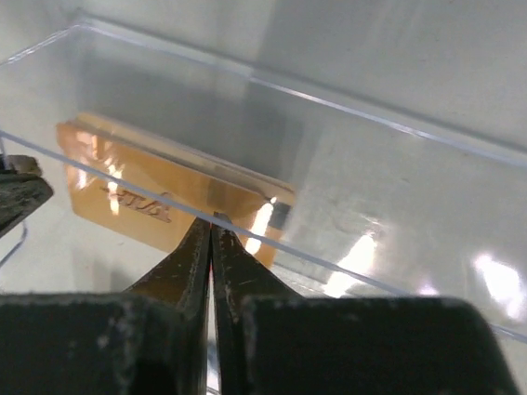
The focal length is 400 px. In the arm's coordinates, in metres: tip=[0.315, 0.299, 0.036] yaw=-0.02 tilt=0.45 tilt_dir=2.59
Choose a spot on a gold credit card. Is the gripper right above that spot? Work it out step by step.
Gold credit card: at (207, 184)
Where the gripper would land: (231, 189)
Error right in the picture: about -0.002 m
Error up in the picture: about 0.017 m
Picture right, in the arm's axes = (cos(yaw), sin(yaw)) = (cos(-0.02), sin(-0.02)) = (1.000, -0.020)
Picture up, in the arm's axes = (-sin(yaw), cos(yaw)) = (0.020, 1.000)
Move = error right * picture right + error up * picture up = -0.002 * (1.000, -0.020) + 0.017 * (0.020, 1.000) = (-0.002, 0.017) m
New position = tip + move = (0.315, 0.299) + (-0.002, 0.017) = (0.313, 0.316) m
Length of the move = sqrt((-0.002)^2 + 0.017^2) = 0.017 m
Lined up (within 0.02 m)? 0.017 < 0.02, so yes
